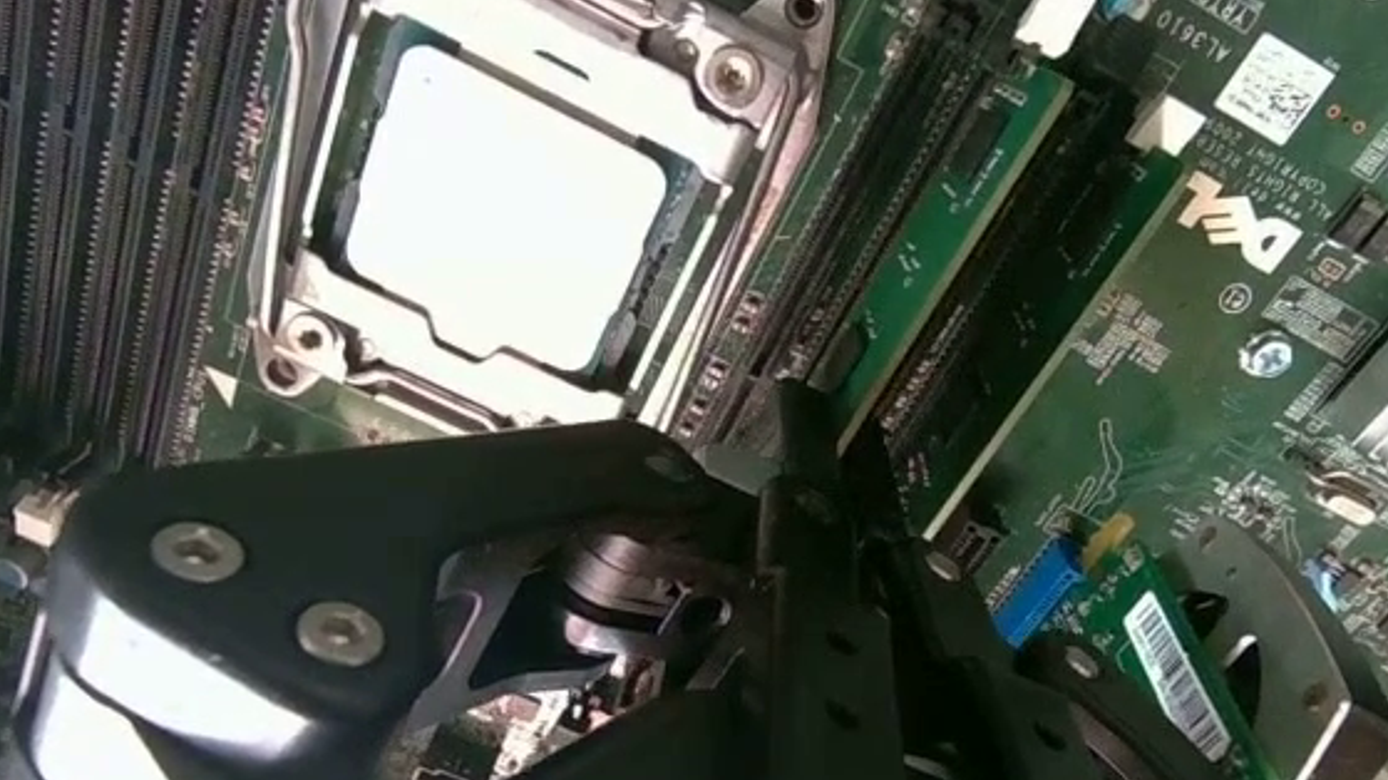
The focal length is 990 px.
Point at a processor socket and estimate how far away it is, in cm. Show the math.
Position in the image: (537, 180)
Edge pixels: (283, 130), (769, 222)
Apparent span = √((769 - 283)² + (222 - 130)²) = 495 px
Real span ≈ 7.8 cm
Depth = focal length × real span / apparent span = 990 × 7.8 / 495 = 15.6 cm
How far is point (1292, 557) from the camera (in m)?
0.182
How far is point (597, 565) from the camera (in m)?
0.112
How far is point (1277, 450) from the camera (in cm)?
17.2
